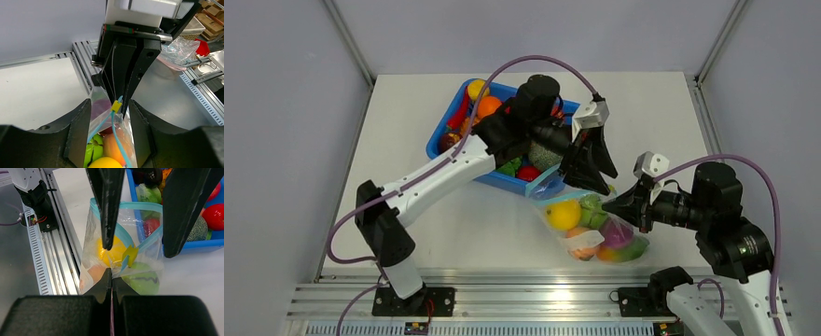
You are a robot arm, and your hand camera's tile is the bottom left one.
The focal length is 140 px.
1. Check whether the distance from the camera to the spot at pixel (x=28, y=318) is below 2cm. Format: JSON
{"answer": false}
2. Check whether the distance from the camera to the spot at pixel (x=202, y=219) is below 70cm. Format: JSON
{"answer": true}
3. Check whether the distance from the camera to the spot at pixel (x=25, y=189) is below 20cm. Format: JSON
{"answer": false}
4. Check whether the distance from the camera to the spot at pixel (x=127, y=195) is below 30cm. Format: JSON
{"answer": false}
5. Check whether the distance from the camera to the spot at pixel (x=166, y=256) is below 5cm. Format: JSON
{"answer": false}
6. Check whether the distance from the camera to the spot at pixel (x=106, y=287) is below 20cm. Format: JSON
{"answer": true}
